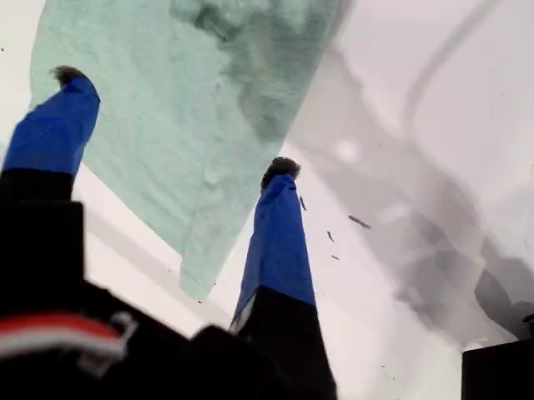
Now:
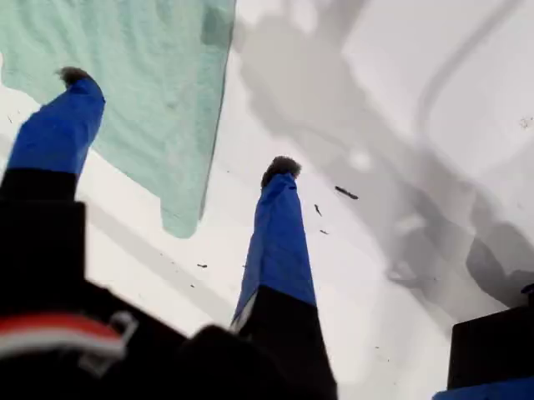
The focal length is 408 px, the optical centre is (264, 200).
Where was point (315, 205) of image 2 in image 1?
[328, 232]
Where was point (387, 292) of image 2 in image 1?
[395, 315]
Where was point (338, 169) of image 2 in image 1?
[351, 199]
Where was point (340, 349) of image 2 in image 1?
[345, 366]
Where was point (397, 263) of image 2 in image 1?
[405, 288]
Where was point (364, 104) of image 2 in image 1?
[380, 141]
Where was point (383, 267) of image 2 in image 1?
[391, 290]
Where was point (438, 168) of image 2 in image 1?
[451, 204]
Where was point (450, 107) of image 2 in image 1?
[465, 149]
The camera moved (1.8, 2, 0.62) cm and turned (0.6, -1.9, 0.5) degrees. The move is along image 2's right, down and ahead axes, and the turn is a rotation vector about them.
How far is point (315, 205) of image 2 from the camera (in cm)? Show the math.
Match in image 1: (328, 232)
Lens distortion: small
Corrected for the turn = (328, 232) rotated by (-0.6, 1.9, -0.5) degrees = (342, 236)
Parallax in y = 236 − 205 = 31 px
Pixels from centre = 236 − 200 = 36 px
Depth = (focal length × move down − pixels from centre × move ahead) ÷ parallax = (408 × 2 − 36 × 0.62) ÷ 31 = (816 − 22.32) ÷ 31 = 793.68 ÷ 31 = 25.6 cm
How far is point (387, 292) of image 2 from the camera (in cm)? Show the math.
Match in image 1: (395, 315)
Lens distortion: small
Corrected for the turn = (395, 315) rotated by (-0.6, 1.9, -0.5) degrees = (412, 320)
Parallax in y = 320 − 292 = 28 px
Pixels from centre = 320 − 200 = 120 px
Depth = (focal length × move down − pixels from centre × move ahead) ÷ parallax = (408 × 2 − 120 × 0.62) ÷ 28 = (816 − 74.4) ÷ 28 = 741.6 ÷ 28 = 26.5 cm
